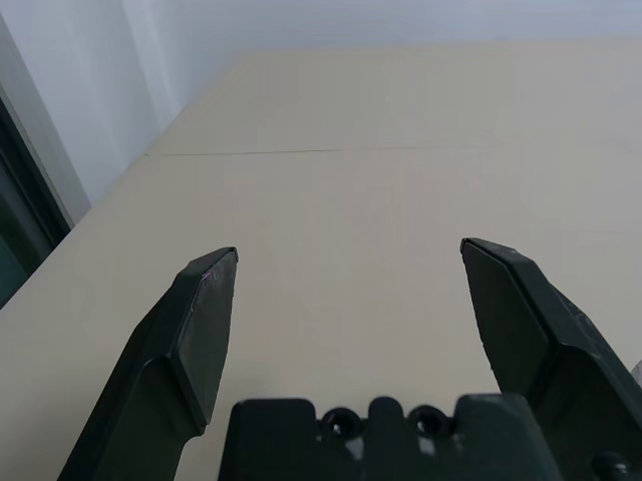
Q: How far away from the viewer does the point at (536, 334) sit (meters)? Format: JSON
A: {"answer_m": 0.084}
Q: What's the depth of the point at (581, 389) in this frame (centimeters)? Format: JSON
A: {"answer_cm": 7.5}
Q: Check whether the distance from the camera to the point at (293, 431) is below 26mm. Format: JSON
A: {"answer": false}
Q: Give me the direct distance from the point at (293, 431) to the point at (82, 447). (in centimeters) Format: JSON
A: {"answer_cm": 3.4}
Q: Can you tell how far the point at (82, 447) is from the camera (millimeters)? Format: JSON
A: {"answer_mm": 63}
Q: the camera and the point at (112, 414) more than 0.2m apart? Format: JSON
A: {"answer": false}
